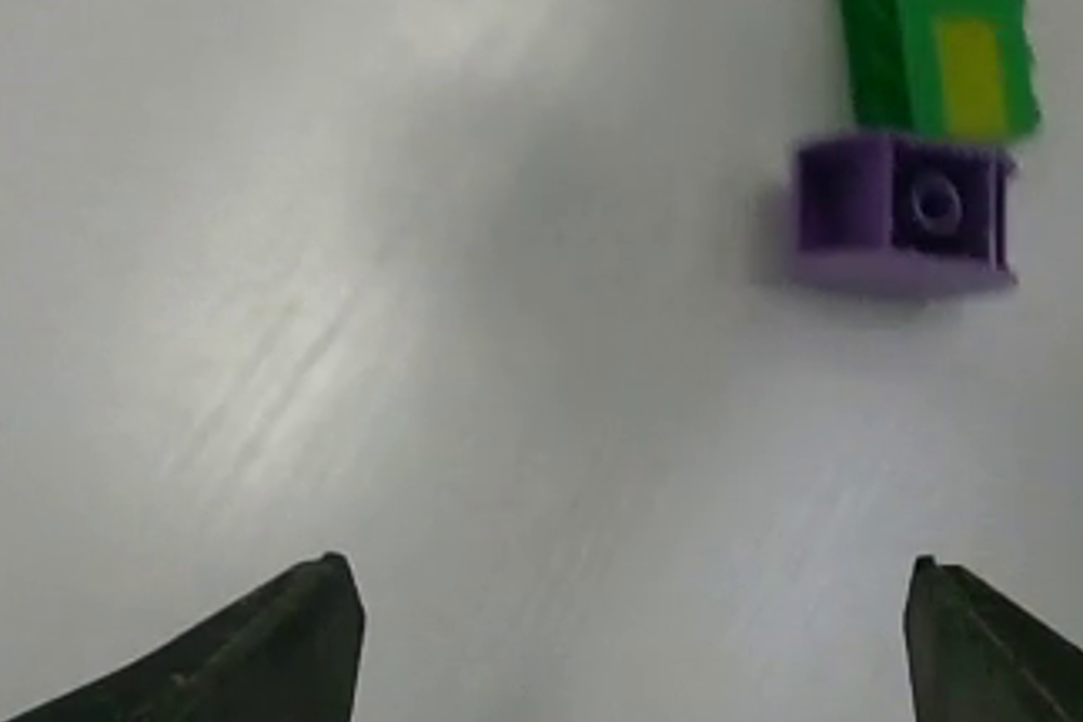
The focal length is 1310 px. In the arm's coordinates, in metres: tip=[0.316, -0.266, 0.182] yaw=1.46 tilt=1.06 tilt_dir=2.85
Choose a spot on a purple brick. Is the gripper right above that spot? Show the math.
Purple brick: at (900, 215)
Where the gripper would land: (430, 624)
Gap right in the picture ~ 0.109 m
Gap up in the picture ~ 0.100 m
Picture right, in the arm's axes = (cos(yaw), sin(yaw)) = (cos(1.46), sin(1.46)) = (0.111, 0.994)
Picture up, in the arm's axes = (-sin(yaw), cos(yaw)) = (-0.994, 0.111)
Move = gap right * picture right + gap up * picture up = 0.109 * (0.111, 0.994) + 0.100 * (-0.994, 0.111) = (-0.087, 0.119) m
Target = tip + move = (0.316, -0.266) + (-0.087, 0.119) = (0.229, -0.147) m
Distance to move = sqrt((-0.087)**2 + 0.119**2) = 0.147 m
Lined up (within 0.02 m)? 0.147 >= 0.02, so no
